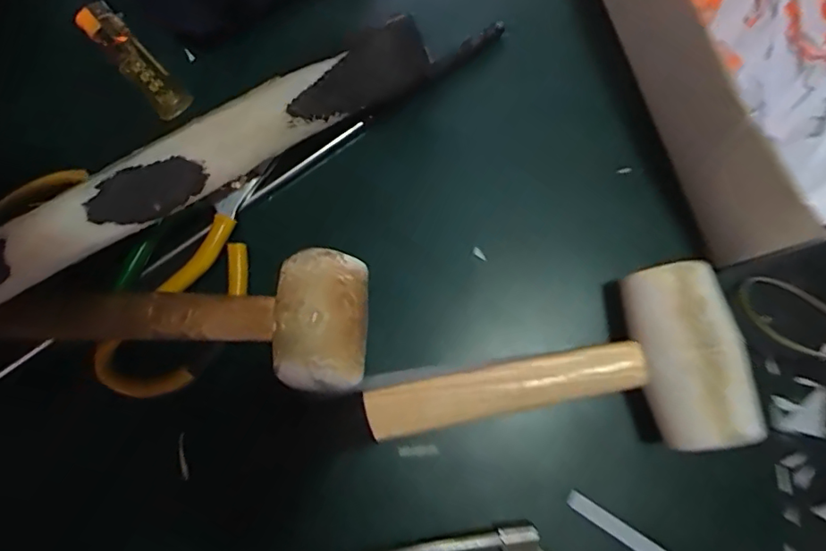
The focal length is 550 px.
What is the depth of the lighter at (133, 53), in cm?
32.3
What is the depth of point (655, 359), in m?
0.232
